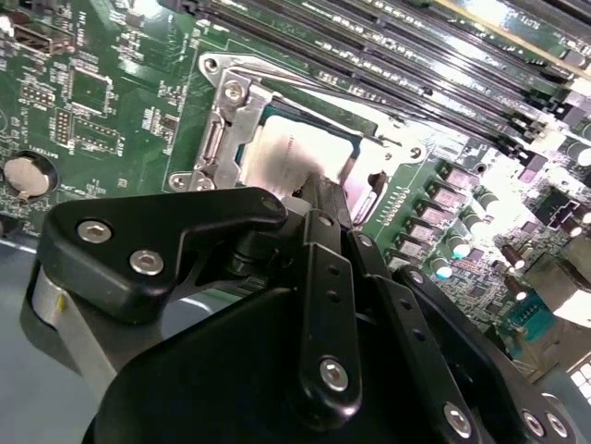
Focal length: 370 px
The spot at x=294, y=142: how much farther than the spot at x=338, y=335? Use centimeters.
8.0 cm.
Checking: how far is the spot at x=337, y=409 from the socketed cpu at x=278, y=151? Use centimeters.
11.4 cm.
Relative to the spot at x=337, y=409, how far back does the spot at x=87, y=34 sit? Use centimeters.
8.3 cm.
